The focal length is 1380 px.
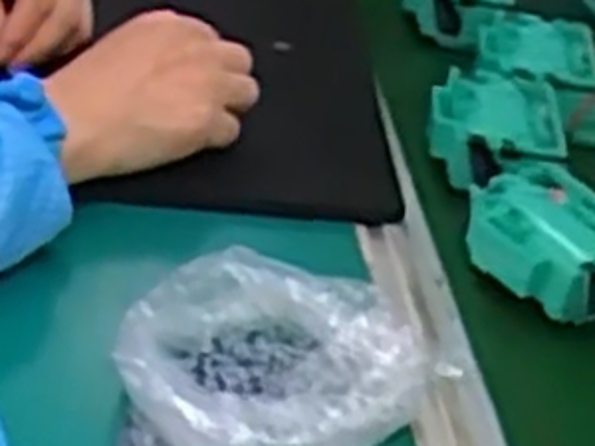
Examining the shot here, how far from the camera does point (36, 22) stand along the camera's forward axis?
0.709 metres

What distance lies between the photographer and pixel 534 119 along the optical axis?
752mm

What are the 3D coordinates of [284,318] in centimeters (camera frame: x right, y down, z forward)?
(-0.6, 4.0, 58.8)

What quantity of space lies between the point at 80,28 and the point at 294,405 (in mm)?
283

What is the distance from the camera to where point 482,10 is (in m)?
0.869

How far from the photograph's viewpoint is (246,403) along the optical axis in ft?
1.693

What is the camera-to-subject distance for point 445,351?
0.602 meters

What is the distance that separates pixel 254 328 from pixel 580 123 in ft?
0.955

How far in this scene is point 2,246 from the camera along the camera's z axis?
0.567 metres

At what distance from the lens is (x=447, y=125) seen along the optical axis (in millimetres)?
736

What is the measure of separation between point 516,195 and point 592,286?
0.060 meters

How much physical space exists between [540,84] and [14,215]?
332 mm

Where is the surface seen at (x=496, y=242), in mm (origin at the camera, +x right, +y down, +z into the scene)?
(93, 9, 661)

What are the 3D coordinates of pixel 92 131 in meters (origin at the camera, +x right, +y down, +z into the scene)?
(-0.094, -0.042, 0.625)

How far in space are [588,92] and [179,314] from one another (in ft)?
1.130

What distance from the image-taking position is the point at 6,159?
561mm

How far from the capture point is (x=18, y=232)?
56.9 cm

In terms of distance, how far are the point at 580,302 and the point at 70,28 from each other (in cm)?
29.2
